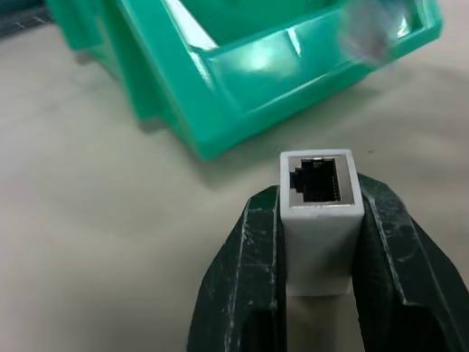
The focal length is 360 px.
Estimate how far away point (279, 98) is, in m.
0.12
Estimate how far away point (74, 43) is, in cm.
19.6
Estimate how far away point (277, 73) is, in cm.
12.6
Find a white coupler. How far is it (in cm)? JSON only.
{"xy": [319, 213], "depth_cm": 7.5}
